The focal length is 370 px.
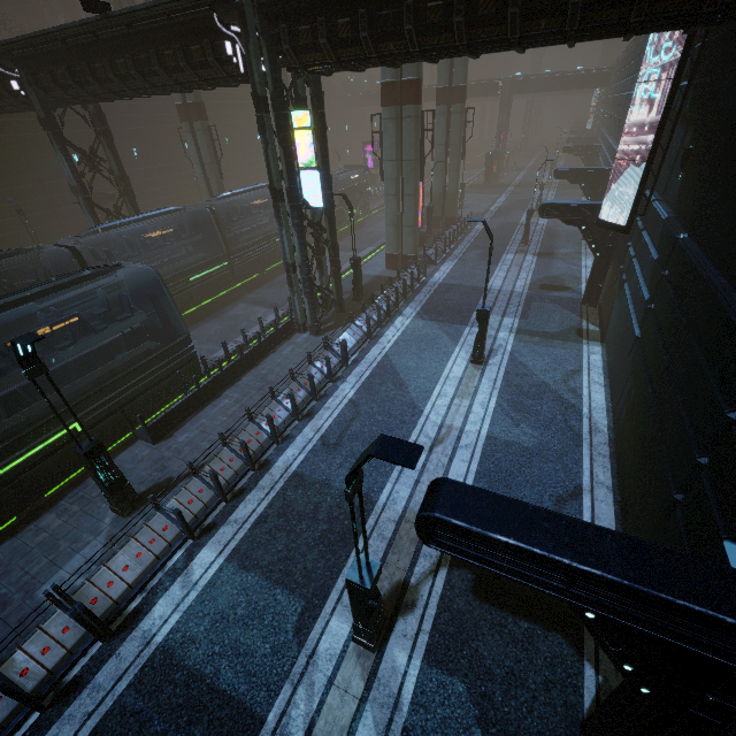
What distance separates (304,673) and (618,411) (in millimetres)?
11282

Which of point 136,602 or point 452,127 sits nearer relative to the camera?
point 136,602

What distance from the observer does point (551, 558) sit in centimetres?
378

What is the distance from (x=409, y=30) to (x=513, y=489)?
12.8 metres

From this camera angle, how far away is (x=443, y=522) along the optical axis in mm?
4277

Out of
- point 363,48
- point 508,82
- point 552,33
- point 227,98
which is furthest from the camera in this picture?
point 508,82

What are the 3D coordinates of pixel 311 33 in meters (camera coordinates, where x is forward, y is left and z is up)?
(10.99, 1.70, 9.98)

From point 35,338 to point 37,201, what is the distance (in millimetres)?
31244

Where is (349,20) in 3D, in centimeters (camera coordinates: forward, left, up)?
(1041, 54, 984)

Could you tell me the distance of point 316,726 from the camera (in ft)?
21.2

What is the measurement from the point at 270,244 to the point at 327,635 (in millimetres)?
25304

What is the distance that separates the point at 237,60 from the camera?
12.8m

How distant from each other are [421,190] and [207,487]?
2551cm

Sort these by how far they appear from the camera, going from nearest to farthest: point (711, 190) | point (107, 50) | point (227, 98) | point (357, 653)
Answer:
point (357, 653), point (711, 190), point (107, 50), point (227, 98)

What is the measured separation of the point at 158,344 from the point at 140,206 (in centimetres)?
2823

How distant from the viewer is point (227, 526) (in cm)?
980

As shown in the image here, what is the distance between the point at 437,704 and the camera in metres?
6.62

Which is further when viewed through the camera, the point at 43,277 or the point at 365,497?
the point at 43,277

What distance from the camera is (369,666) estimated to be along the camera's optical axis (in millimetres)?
7109

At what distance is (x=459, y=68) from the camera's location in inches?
1030

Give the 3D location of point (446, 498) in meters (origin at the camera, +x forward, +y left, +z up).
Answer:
(4.41, -0.94, -1.56)

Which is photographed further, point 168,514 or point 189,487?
point 189,487

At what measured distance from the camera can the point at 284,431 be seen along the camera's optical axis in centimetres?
1259
